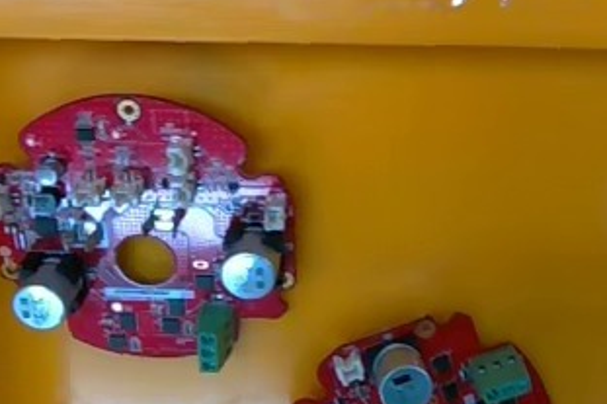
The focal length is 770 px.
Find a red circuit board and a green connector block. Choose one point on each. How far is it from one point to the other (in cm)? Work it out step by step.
Red circuit board: at (110, 172), depth ≈ 22.1 cm
Green connector block: at (496, 375), depth ≈ 23.8 cm
Difference in the image plane ≈ 13.1 cm
Depth difference = 23.8 - 22.1 = 1.7 cm
Straight-line distance = sqrt(difference in the image plane^2 + depth difference^2) = sqrt(13.1^2 + 1.7^2) = 13.2 cm
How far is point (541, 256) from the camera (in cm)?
24.1
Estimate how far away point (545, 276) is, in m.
0.243
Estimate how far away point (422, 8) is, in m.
0.158
